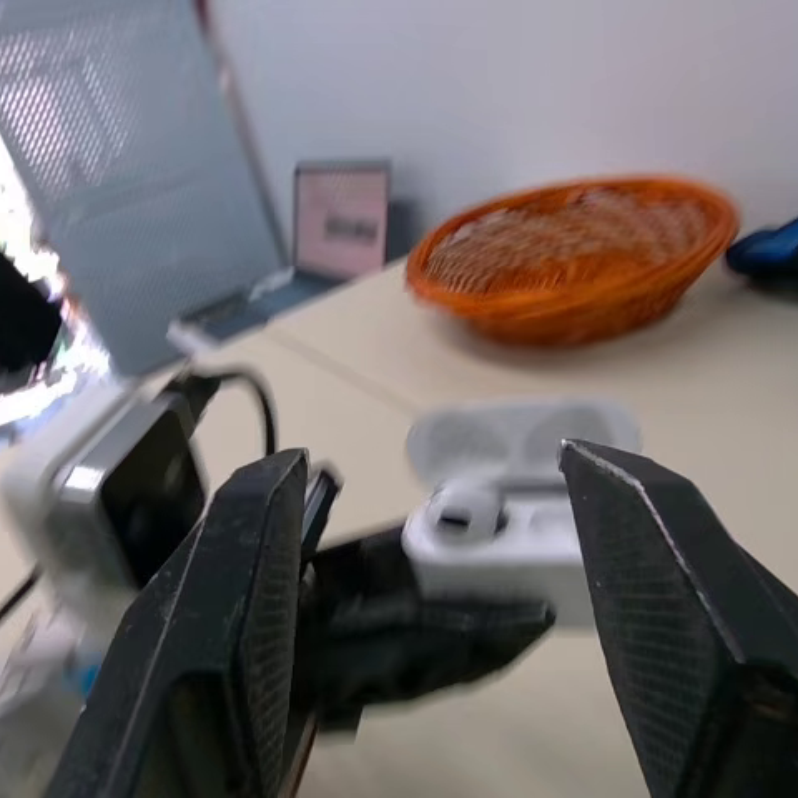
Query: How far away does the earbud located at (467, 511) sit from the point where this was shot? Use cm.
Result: 14.7 cm
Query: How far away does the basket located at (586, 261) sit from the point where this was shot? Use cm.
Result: 62.7 cm
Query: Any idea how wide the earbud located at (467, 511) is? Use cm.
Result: 1.8 cm
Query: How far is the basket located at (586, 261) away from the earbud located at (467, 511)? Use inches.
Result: 21.1 in
